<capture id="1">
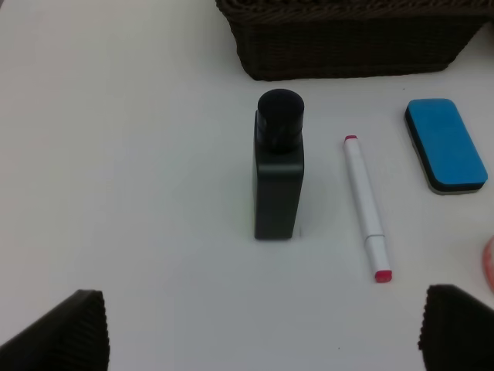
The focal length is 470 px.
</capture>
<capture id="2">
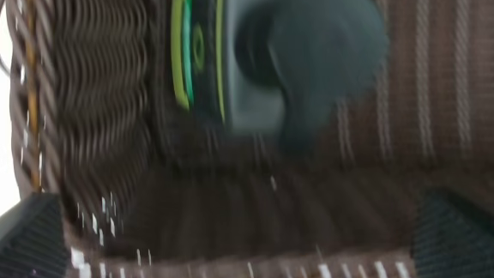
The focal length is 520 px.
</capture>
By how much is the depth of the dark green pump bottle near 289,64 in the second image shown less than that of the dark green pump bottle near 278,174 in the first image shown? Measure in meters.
0.199 m
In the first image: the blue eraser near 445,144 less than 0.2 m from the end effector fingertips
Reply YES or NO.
NO
